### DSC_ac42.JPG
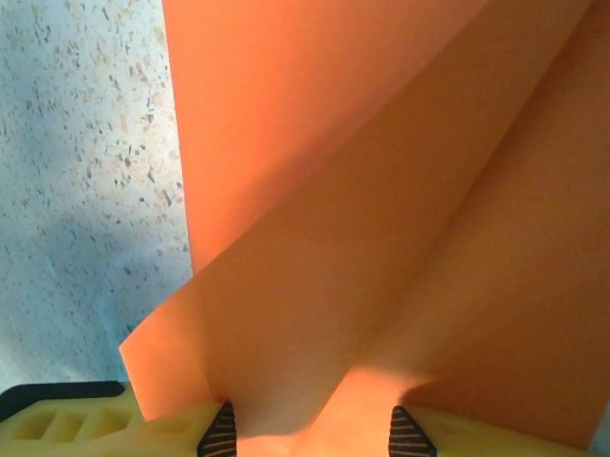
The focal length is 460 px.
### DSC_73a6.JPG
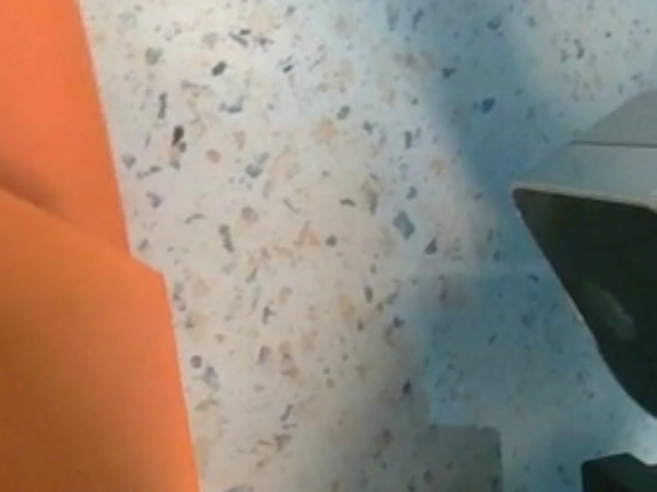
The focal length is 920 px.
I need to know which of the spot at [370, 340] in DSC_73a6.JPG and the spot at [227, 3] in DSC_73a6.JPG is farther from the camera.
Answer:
The spot at [370, 340] in DSC_73a6.JPG.
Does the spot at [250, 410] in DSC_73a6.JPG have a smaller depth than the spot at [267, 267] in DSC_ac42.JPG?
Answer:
No.
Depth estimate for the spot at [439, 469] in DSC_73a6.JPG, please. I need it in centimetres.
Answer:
15.2 cm.
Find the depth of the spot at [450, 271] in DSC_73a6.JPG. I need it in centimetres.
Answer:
15.1 cm.
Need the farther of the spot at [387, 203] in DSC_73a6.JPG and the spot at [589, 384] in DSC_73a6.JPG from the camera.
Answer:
The spot at [589, 384] in DSC_73a6.JPG.
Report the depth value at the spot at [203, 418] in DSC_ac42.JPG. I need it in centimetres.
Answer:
7.9 cm.
